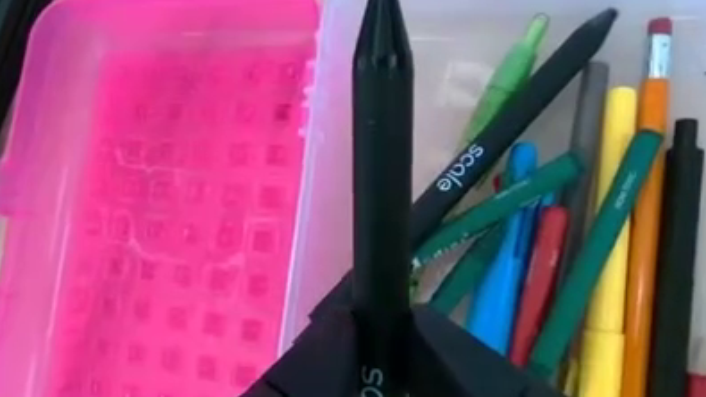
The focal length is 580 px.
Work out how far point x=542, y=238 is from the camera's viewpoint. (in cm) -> 17.5 centimeters
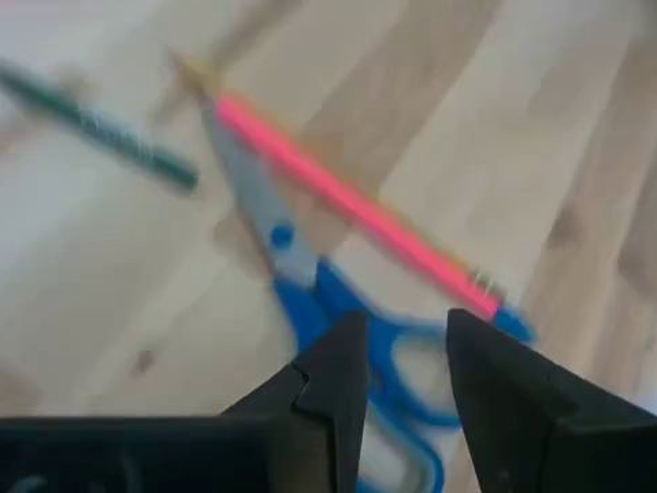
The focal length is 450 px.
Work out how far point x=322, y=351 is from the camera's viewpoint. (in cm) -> 8.0 centimeters
